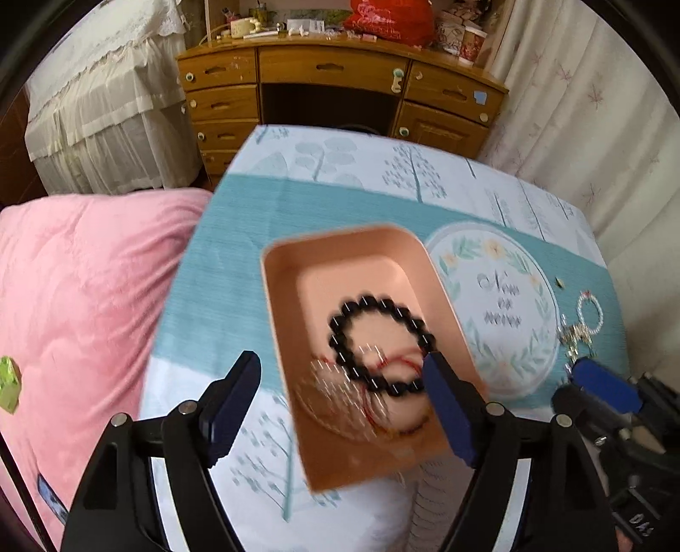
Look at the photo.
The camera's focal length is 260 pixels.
Prompt: Would you say the printed round emblem seen at <497, 305> lies more than 10 cm from where the camera is? (yes/no)
Response: yes

Prompt: closer one? the teal-and-white tree-print cloth seen at <238, 237> / the wooden desk seen at <340, 85>
Response: the teal-and-white tree-print cloth

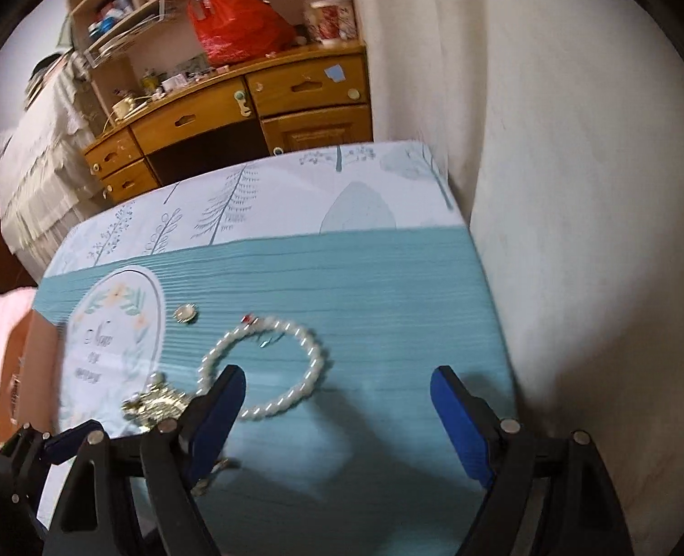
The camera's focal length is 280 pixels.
Prompt: Would you say the wooden desk seen at <246, 112> lies more than 120 cm from where the camera is? (yes/no)
Response: no

Prompt: closer one? the table seen at <381, 299> / the white curtained wall seen at <564, 207>
Response: the white curtained wall

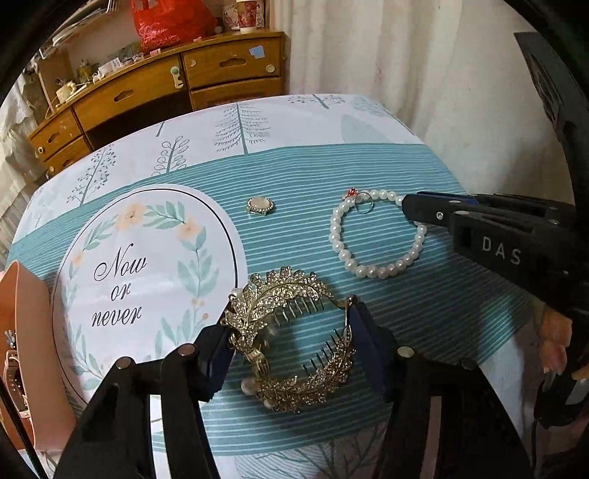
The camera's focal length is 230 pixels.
Prompt: Would you say the beads seen at <361, 198> lies more than 30 cm from where the camera is? (yes/no)
Response: no

Prompt: closer one? the spot at pixel <266, 320> / the spot at pixel <346, 64>
Response: the spot at pixel <266, 320>

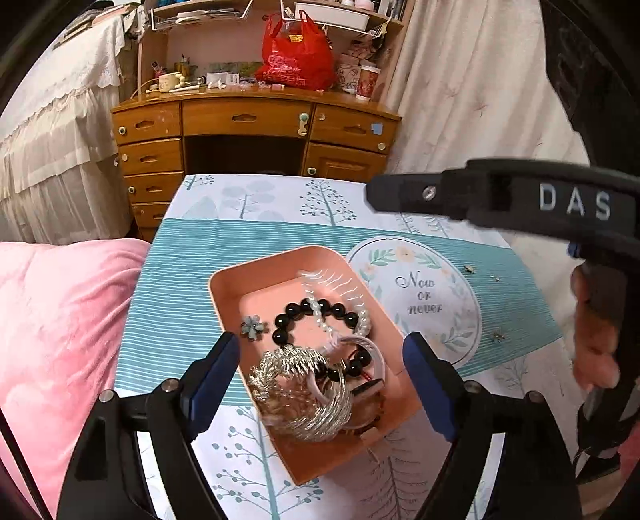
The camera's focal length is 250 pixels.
Prompt: Would you say the tablecloth seen at <180, 280> lies more than 10 cm from where the camera is? (yes/no)
Response: yes

Prompt: closer one? the flower brooch seen at <253, 326> / the spot at pixel <203, 278>
Response: the flower brooch seen at <253, 326>

